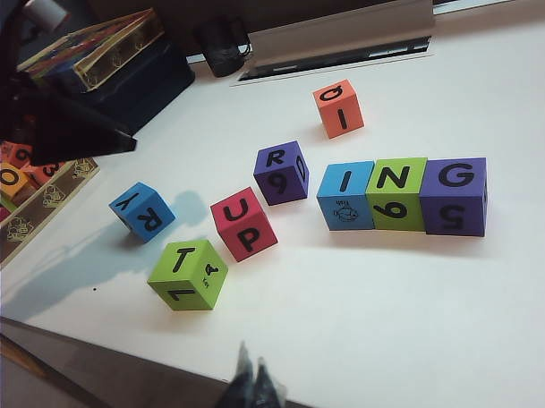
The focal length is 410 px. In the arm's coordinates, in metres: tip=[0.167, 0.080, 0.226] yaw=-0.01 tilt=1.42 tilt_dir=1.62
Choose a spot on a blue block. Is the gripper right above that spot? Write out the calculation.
Blue block: at (341, 196)
Spot straight below the gripper: below the picture
Error right in the picture ≈ -0.004 m
Error up in the picture ≈ 0.263 m
Picture right, in the arm's axes = (cos(yaw), sin(yaw)) = (cos(-0.01), sin(-0.01)) = (1.000, -0.010)
Picture up, in the arm's axes = (-sin(yaw), cos(yaw)) = (0.010, 1.000)
Move = error right × picture right + error up × picture up = -0.004 × (1.000, -0.010) + 0.263 × (0.010, 1.000) = (-0.001, 0.263) m
Target = tip + move = (0.167, 0.080) + (-0.001, 0.263) = (0.166, 0.343) m
Length of the move = √((-0.001)² + 0.263²) = 0.263 m
Lined up (within 0.02 m)? 0.263 ≥ 0.02, so no
